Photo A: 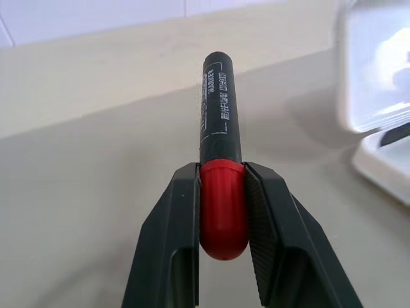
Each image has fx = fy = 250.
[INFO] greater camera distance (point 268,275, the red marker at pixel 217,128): The red marker at pixel 217,128.
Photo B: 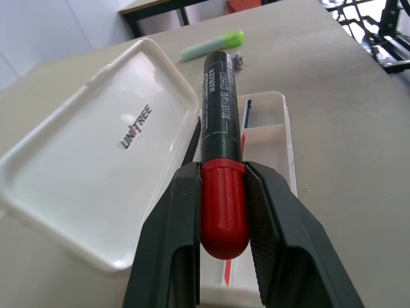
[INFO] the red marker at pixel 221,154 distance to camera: 97mm.
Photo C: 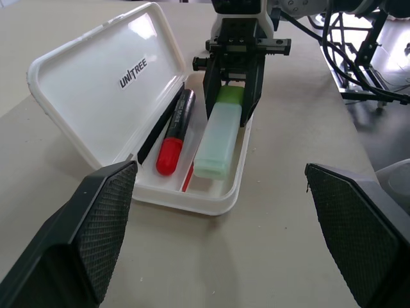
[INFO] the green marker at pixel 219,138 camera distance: 204mm.
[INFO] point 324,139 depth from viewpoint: 256mm.
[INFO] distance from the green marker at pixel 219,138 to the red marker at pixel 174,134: 48mm.
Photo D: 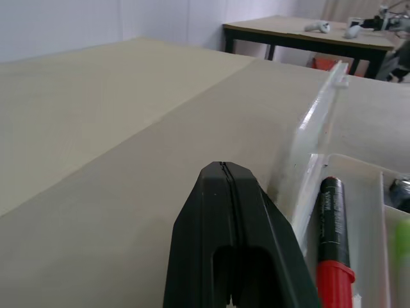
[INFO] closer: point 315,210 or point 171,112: Point 315,210.
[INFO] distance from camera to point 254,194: 70mm.
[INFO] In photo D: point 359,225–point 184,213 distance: 182mm.
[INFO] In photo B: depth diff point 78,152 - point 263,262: 78mm.
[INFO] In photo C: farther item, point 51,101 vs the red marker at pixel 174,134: The red marker at pixel 174,134.
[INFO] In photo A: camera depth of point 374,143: 185mm.
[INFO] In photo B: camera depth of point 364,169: 183mm.
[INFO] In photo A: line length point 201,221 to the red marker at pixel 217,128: 43mm.
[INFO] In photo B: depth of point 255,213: 77mm.
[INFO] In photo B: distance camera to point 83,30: 920mm.
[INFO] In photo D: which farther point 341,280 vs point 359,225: Point 359,225.
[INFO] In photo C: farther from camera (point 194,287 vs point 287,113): Point 287,113.
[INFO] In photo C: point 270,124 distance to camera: 271mm.
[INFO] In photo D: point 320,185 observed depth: 217mm.
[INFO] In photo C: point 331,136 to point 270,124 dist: 63mm.
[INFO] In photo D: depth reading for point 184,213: 69mm.
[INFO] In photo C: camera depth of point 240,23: 231mm.
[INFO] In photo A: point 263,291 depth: 69mm.
